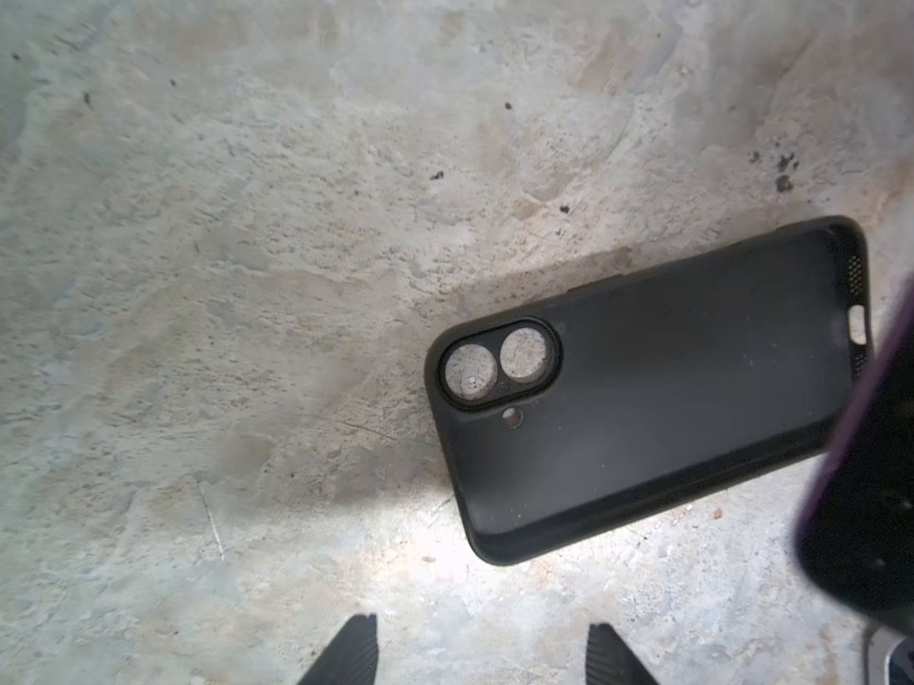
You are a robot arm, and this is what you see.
> Was the camera aimed too far right to have the black phone case at 692,388 centred?
No.
> Suppose the purple phone gets bumped rightward in the photo. Does that move it toward the centre?
No.
> Turn this photo upside down. Is the gripper then to the left or right of the purple phone?
Right.
